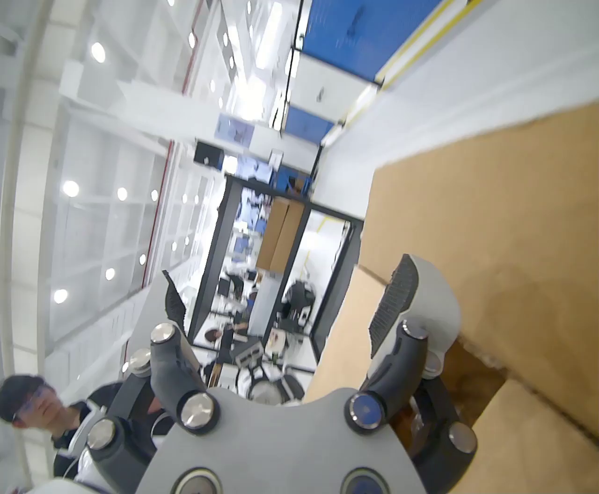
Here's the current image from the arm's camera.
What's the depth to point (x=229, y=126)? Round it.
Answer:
The depth is 124 inches.
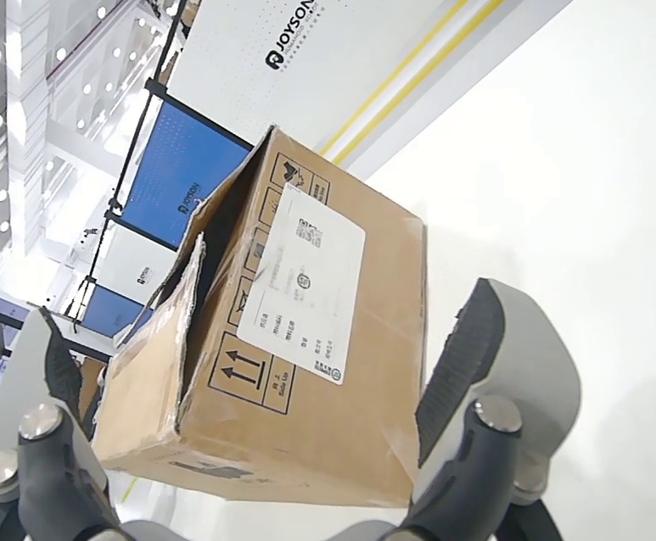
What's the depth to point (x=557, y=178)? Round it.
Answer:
The depth is 11 inches.
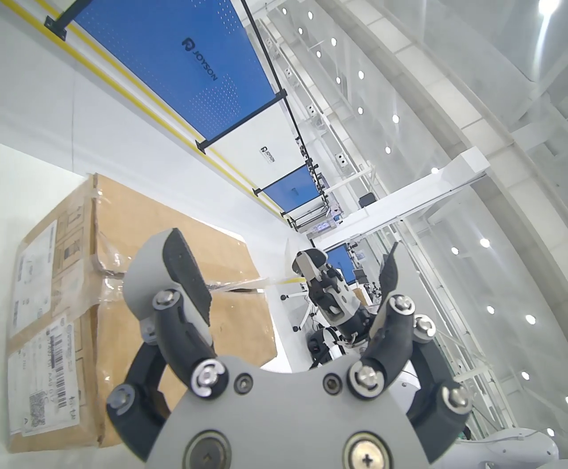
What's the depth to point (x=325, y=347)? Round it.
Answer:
The depth is 102 inches.
